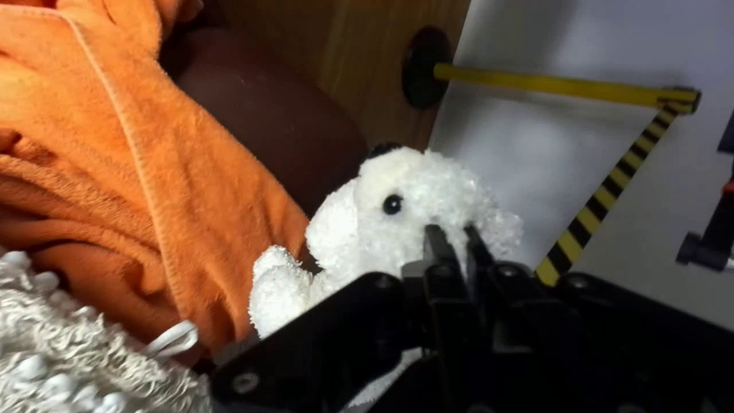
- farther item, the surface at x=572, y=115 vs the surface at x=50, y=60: surface at x=572, y=115
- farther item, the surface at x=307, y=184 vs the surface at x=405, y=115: surface at x=405, y=115
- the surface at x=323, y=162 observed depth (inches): 18
